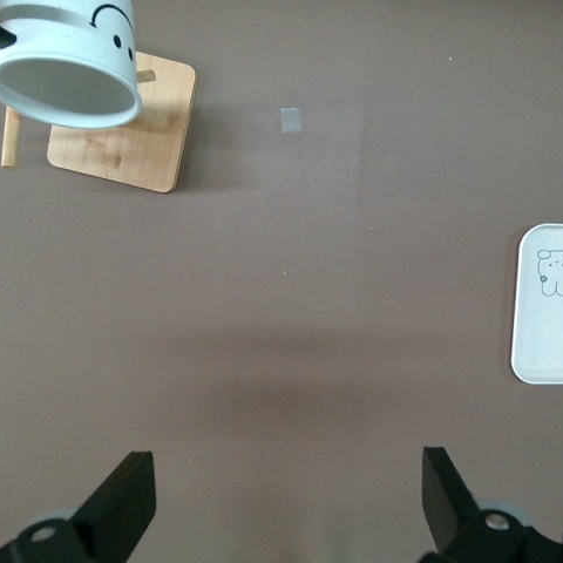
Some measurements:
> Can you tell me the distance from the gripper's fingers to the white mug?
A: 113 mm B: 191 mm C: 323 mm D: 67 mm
C
